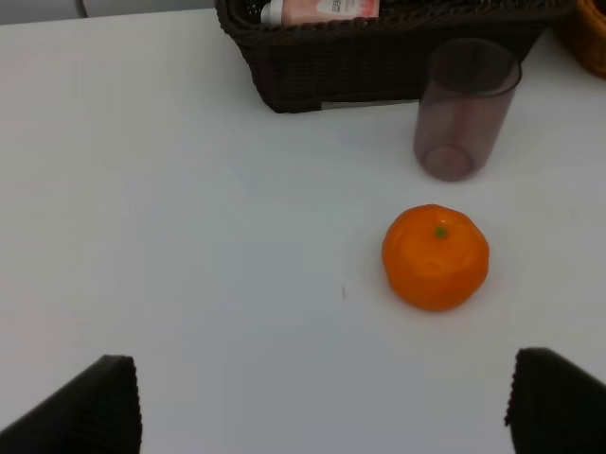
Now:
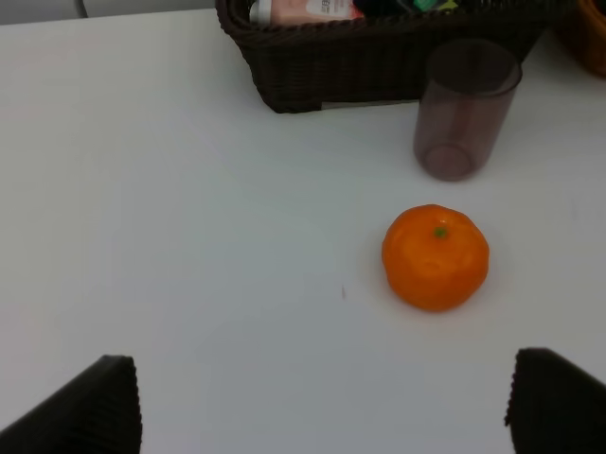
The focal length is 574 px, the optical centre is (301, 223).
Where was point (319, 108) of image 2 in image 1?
[319, 108]
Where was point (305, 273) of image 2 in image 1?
[305, 273]
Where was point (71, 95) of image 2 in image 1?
[71, 95]
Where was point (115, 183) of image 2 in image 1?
[116, 184]
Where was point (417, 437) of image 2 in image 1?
[417, 437]
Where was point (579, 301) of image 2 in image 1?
[580, 301]
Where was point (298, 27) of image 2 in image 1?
[298, 27]
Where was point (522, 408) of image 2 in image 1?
on the gripper
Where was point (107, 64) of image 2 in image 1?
[107, 65]
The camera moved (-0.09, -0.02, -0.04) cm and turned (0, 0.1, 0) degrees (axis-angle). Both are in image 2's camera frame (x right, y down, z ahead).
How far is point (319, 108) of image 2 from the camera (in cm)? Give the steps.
Same point in image 1: (319, 108)
Lens distortion: small
Without the rotation = (319, 108) rotated by (0, -0.1, 0) degrees = (318, 108)
Disparity in x = 318 − 319 = -1 px, too small to triangulate
Estimated depth ≈ 55.2 cm
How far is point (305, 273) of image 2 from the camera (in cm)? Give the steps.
Same point in image 1: (305, 273)
Lens distortion: small
Without the rotation = (305, 273) rotated by (0, -0.1, 0) degrees = (304, 273)
Disparity in x = 304 − 305 = -1 px, too small to triangulate
Estimated depth ≈ 44.6 cm
